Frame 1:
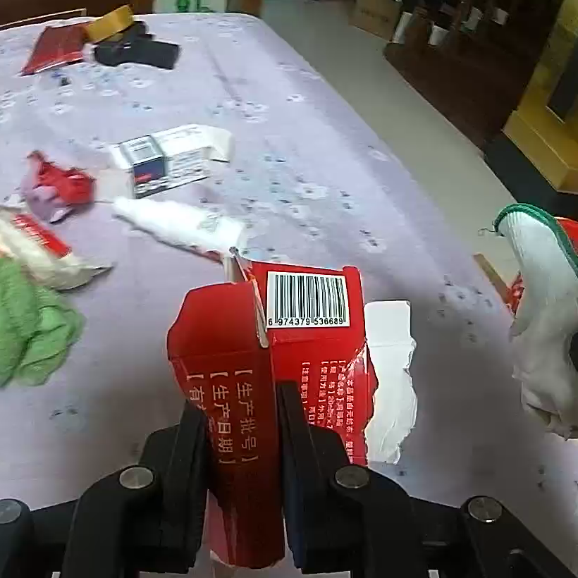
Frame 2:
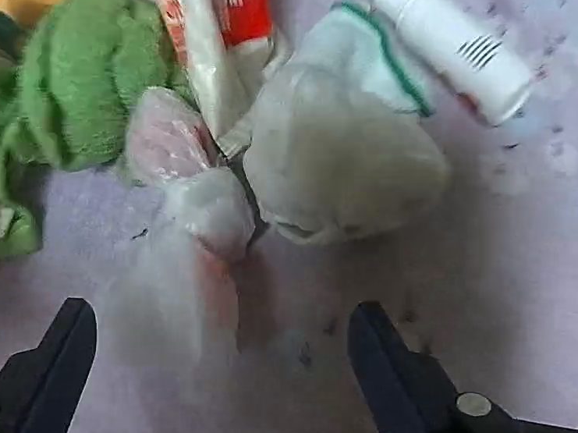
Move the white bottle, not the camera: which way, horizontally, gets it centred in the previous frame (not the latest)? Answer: Right.
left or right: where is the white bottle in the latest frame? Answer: Right.
